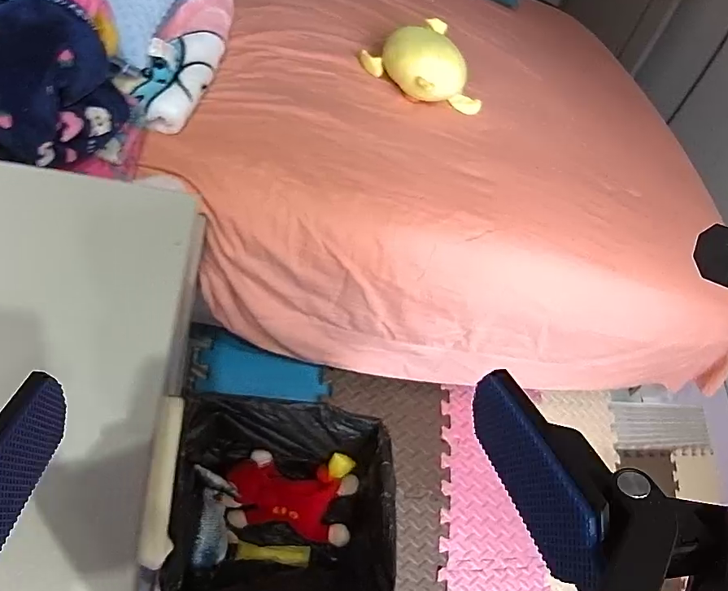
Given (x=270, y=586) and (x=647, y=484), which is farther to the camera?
(x=270, y=586)

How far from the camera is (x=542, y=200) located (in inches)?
37.05

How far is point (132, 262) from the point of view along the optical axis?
0.25 metres

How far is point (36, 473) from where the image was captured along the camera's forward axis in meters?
0.08

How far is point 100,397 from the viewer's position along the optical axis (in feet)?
0.69

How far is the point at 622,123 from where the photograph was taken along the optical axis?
1.33m

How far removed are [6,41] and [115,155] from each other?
20.2 centimetres

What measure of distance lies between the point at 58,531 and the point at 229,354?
881 mm

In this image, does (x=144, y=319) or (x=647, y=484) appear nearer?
(x=647, y=484)

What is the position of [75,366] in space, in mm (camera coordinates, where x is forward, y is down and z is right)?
(212, 37, -137)

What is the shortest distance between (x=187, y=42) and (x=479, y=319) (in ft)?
2.32

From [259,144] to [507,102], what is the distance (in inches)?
26.58

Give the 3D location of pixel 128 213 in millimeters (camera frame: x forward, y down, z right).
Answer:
(268, -47, -137)

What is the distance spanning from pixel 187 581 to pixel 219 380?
0.45 metres

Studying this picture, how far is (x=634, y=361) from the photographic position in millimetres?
1136

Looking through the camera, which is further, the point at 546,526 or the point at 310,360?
the point at 310,360

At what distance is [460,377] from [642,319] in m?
0.44

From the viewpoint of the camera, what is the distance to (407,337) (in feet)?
3.11

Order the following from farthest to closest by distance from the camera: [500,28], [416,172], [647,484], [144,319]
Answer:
[500,28] > [416,172] > [144,319] > [647,484]

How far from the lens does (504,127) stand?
40.85 inches

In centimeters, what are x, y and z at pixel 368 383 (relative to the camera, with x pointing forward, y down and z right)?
(111.0, 19.5, 1.2)

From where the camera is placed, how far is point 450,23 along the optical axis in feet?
4.24

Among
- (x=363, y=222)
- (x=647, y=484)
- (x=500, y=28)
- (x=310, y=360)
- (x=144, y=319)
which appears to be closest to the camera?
(x=647, y=484)
